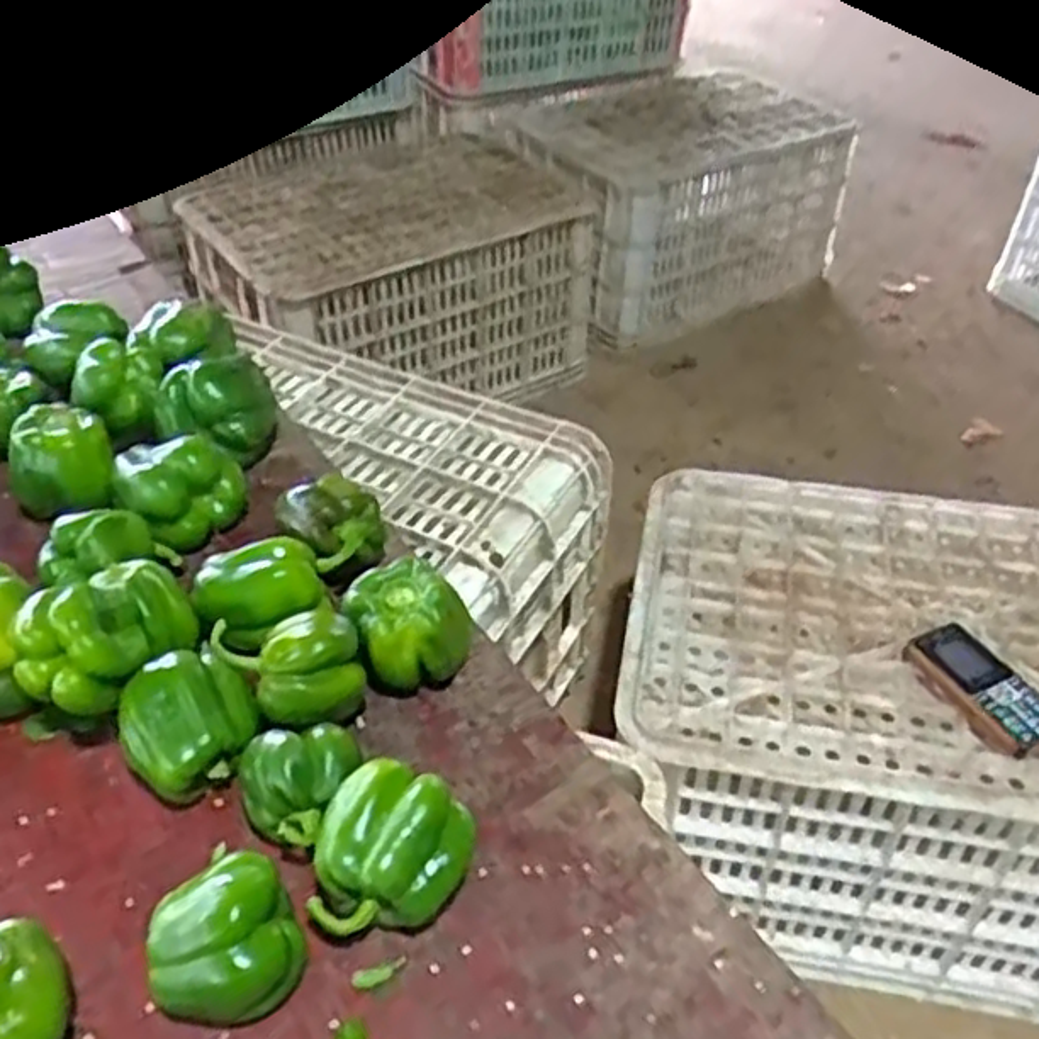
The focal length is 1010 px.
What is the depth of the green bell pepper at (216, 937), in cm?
52.7
